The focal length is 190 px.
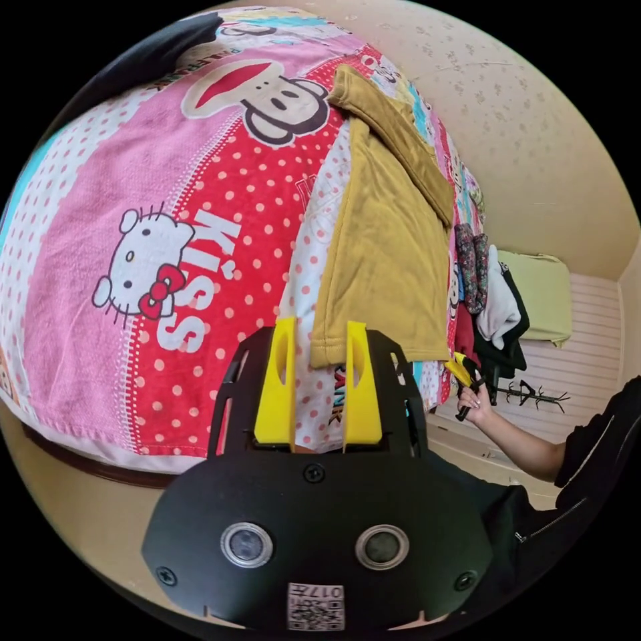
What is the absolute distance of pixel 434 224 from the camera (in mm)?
464

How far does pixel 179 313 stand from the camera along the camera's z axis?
14.0 centimetres

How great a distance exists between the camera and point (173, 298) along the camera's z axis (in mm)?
135

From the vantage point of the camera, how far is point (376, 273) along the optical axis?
0.287 m

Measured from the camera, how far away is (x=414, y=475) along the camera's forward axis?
4.5 cm

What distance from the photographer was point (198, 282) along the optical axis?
149mm

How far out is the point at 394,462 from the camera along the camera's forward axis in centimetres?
4.9

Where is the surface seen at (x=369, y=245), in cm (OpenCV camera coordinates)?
(7.1, -12.8, 27.2)

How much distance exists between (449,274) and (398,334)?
18.85 inches

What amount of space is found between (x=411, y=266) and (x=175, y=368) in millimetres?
421

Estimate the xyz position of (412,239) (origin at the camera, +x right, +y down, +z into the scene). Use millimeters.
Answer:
(197, -195, 363)

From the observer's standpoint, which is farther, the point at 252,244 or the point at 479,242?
the point at 479,242

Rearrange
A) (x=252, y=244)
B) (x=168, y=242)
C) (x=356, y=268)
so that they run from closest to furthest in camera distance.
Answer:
(x=168, y=242) < (x=252, y=244) < (x=356, y=268)

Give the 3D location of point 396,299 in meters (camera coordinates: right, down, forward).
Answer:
(0.135, -0.052, 0.329)

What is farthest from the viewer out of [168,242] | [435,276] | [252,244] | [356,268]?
[435,276]

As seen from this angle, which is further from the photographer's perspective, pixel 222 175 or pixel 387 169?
pixel 387 169

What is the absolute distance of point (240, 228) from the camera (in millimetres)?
168

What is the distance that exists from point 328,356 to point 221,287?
0.146 m

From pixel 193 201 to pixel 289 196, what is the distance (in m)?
0.112

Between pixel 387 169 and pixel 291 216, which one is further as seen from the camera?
pixel 387 169

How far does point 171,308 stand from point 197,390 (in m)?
0.080

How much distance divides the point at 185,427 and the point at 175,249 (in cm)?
17.2

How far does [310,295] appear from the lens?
22.7 cm
